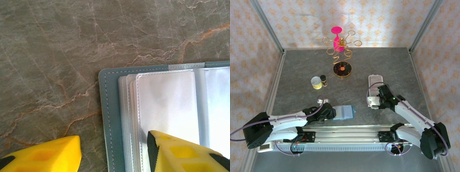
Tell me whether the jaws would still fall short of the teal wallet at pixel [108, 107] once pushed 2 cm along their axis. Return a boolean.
false
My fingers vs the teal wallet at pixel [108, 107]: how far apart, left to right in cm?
left by 0.5 cm
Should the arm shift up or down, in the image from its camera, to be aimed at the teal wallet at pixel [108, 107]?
up
